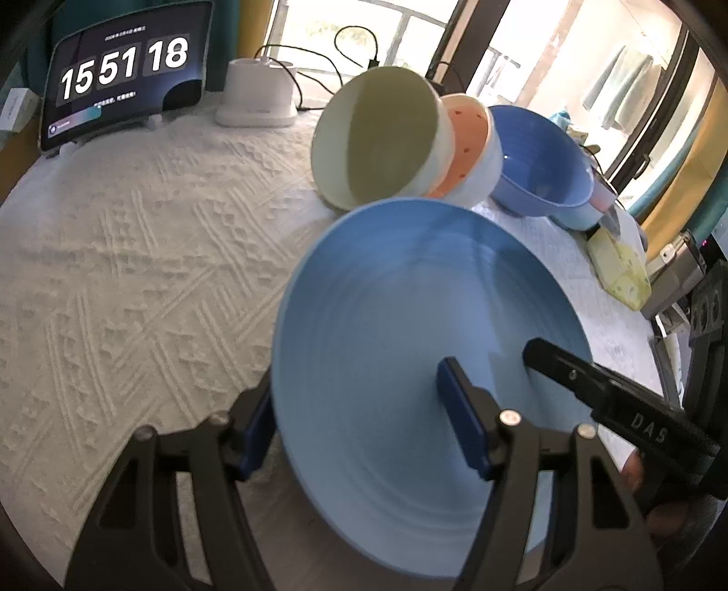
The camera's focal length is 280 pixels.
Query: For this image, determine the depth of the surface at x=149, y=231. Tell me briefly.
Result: The surface at x=149, y=231 lies at roughly 14.6cm from the camera.
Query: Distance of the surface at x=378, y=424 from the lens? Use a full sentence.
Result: As far as I can tell, the surface at x=378, y=424 is 10.2cm from the camera.
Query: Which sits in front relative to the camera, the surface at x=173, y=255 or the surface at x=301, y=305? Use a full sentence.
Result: Of the surface at x=173, y=255 and the surface at x=301, y=305, the camera is closer to the surface at x=301, y=305.
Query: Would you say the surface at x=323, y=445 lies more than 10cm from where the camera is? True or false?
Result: False
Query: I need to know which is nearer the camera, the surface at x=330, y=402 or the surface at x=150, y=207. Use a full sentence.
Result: Comparing the surface at x=330, y=402 and the surface at x=150, y=207, the smaller distance from the camera belongs to the surface at x=330, y=402.
